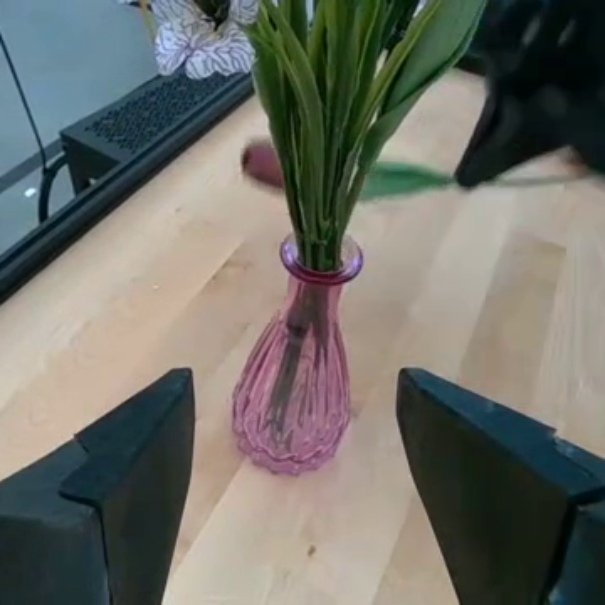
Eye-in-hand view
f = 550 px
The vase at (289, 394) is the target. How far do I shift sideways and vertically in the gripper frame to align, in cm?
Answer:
right: 1.1 cm, down: 8.5 cm
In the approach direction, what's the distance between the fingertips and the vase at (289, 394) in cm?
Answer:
15.6 cm
